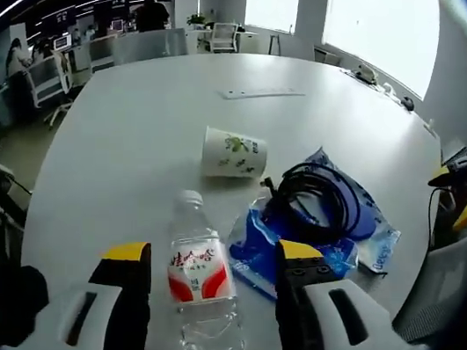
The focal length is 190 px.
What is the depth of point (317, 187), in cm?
23.2
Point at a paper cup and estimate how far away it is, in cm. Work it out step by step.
Location: (233, 151)
Endpoints: (202, 151), (267, 157)
Apparent span = √((267 − 202)² + (157 − 151)²) = 65 px
Physical span ≈ 8.2 cm
Depth = focal length × physical span ÷ apparent span = 190 × 8.2 ÷ 65 = 24.0 cm
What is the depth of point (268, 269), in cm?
15.8
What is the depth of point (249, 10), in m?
3.240
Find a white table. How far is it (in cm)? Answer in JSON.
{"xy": [145, 129], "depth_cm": 34.1}
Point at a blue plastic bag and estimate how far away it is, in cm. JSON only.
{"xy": [326, 249], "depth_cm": 16.6}
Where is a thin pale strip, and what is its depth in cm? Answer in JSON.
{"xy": [265, 92], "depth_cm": 50.3}
